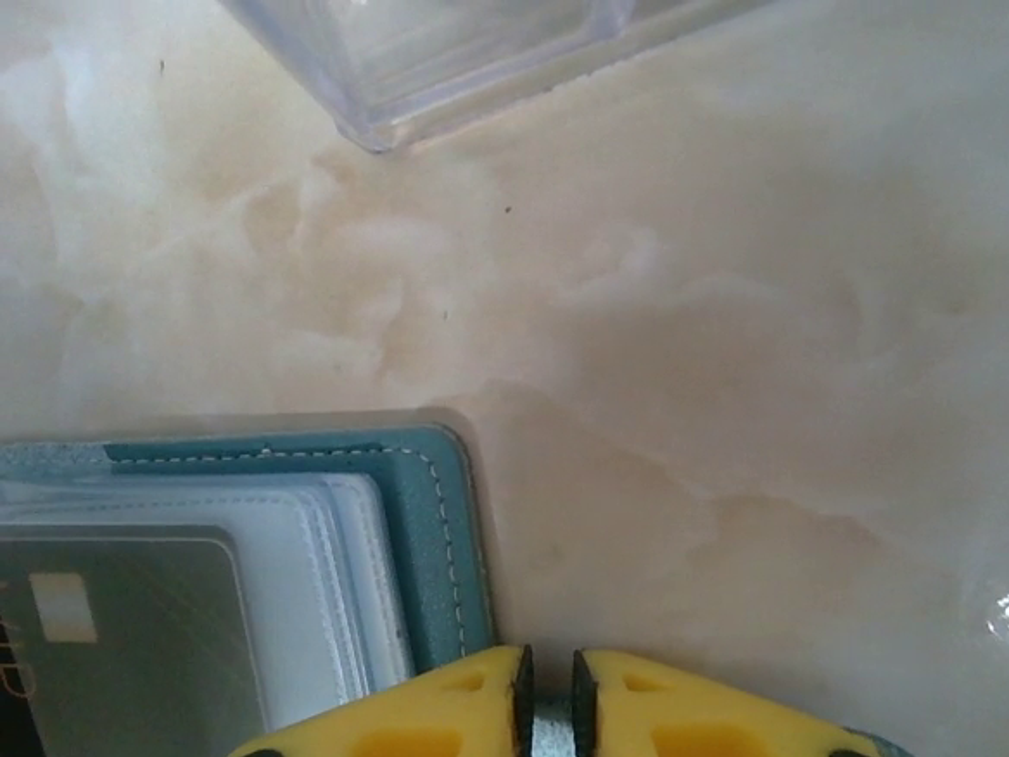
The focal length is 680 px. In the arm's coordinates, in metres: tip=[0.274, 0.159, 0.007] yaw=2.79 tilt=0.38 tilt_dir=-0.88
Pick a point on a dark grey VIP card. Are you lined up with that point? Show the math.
Dark grey VIP card: pixel (125, 626)
Spot straight below the gripper: (558, 677)
Gap right in the image: about -0.068 m
Gap up in the image: about 0.000 m
Image right, in the arm's axes = (cos(yaw), sin(yaw)) = (cos(2.79), sin(2.79)) = (-0.939, 0.344)
Image up, in the arm's axes = (-sin(yaw), cos(yaw)) = (-0.344, -0.939)
Move = gap right * image right + gap up * image up = -0.068 * (-0.939, 0.344) + 0.000 * (-0.344, -0.939) = (0.064, -0.023) m
Goal = tip + move = (0.274, 0.159) + (0.064, -0.023) = (0.338, 0.136) m
Distance to move = sqrt(0.064^2 + (-0.023)^2) = 0.068 m
Lined up (within 0.02 m)? 0.068 >= 0.02, so no
